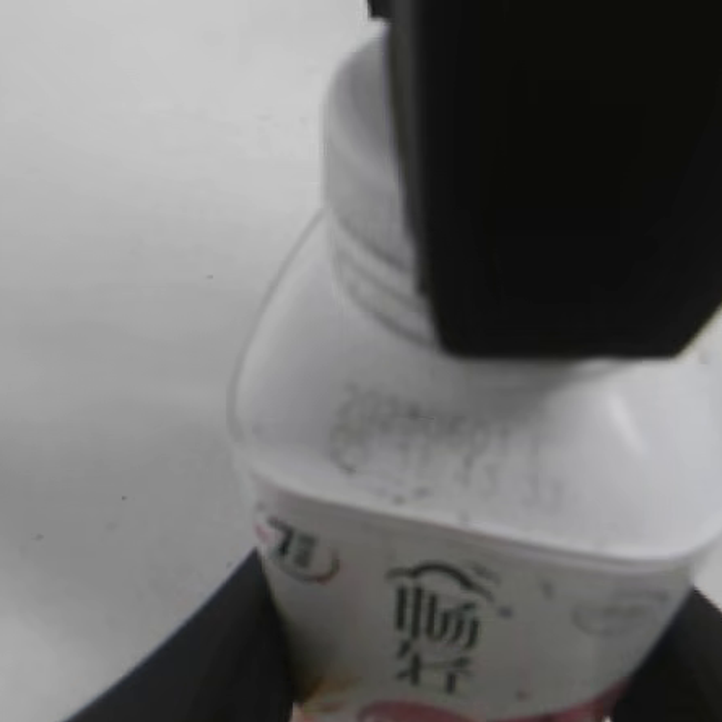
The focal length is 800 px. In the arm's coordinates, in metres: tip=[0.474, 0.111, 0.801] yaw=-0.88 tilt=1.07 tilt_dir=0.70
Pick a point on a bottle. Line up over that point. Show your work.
Bottle: at (485, 539)
Where the gripper would land: (449, 676)
Offset right in the picture: about 0.003 m
Offset up in the picture: about -0.020 m (as if seen from straight overhead; perspective puts the point's pixel above the landing spot)
Picture right, in the arm's axes = (cos(yaw), sin(yaw)) = (cos(-0.88), sin(-0.88)) = (0.637, -0.771)
Picture up, in the arm's axes = (-sin(yaw), cos(yaw)) = (0.771, 0.637)
Move = offset right * picture right + offset up * picture up = 0.003 * (0.637, -0.771) + (-0.020) * (0.771, 0.637) = (-0.014, -0.015) m
New position = tip + move = (0.474, 0.111) + (-0.014, -0.015) = (0.460, 0.096) m
Length of the move = sqrt((-0.014)^2 + (-0.015)^2) = 0.021 m
Already lined up (within 0.02 m)? 0.021 >= 0.02, so no
